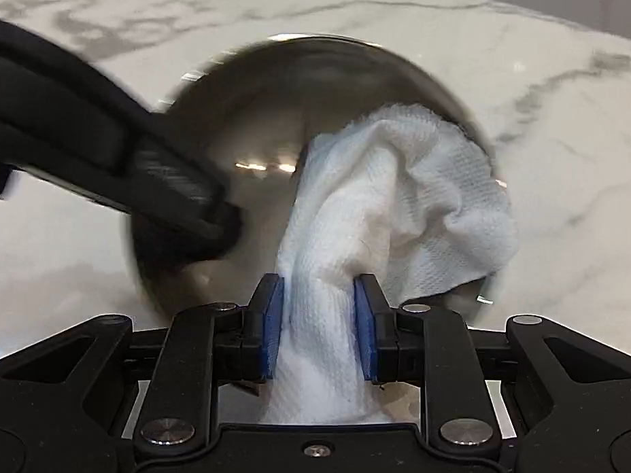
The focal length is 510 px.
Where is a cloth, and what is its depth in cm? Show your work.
Pixel: (398, 198)
Edge pixels: (277, 257), (474, 279)
Size in pixels = sqrt((474 - 277)^2 + (279 - 257)^2) = 198 px
Actual size ≈ 5.8 cm
Distance = focal length * actual size / size in pixels = 510 * 5.8 / 198 = 14.9 cm
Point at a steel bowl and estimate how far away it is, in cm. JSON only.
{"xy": [259, 103], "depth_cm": 15.6}
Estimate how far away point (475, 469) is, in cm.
5.0
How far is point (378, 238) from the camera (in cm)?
14.0
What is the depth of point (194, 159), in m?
0.114
